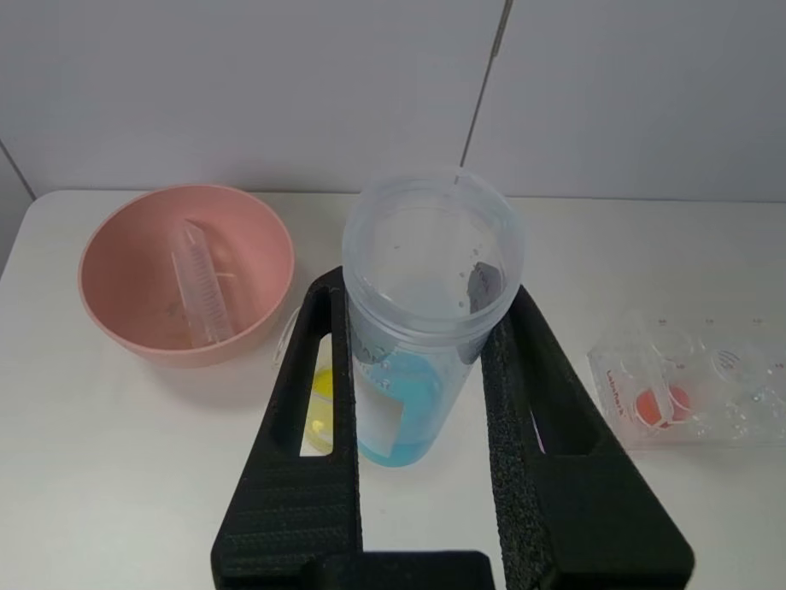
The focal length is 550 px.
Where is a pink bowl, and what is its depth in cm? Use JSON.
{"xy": [128, 287], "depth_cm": 43.0}
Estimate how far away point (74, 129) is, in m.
0.454
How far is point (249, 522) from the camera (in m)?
0.071
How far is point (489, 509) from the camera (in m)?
0.394
